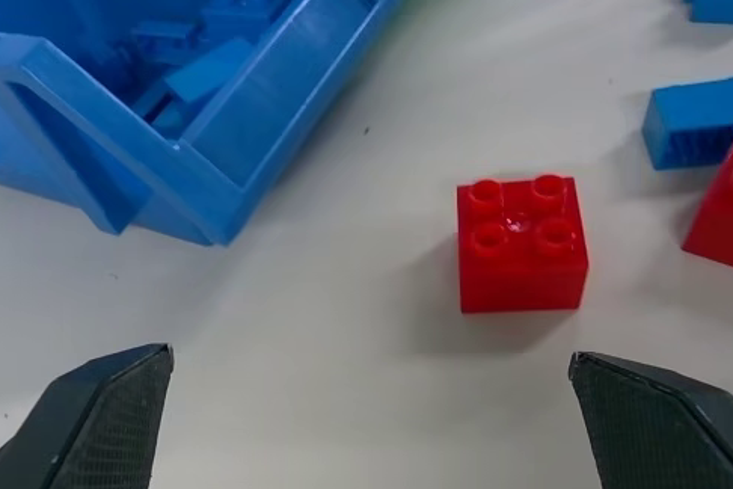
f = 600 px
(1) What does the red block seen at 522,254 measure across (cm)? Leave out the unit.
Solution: 3.1
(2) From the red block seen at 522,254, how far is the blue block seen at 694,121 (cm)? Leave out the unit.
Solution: 7.1
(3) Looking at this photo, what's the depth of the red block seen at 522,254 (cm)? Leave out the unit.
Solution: 15.0
